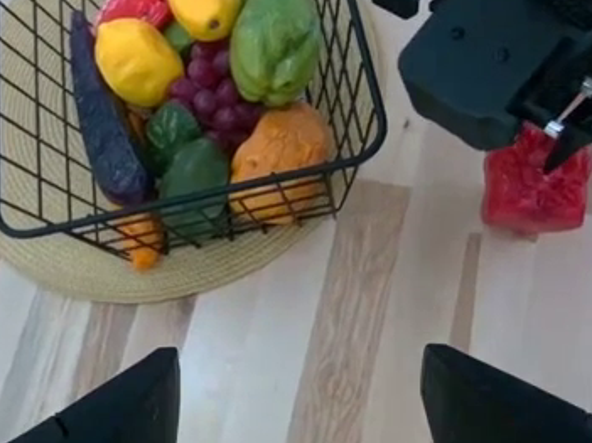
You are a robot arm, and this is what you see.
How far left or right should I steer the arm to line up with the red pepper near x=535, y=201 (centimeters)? Approximately 15.6 cm right.
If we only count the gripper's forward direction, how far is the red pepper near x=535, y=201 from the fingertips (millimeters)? Something like 218 mm.
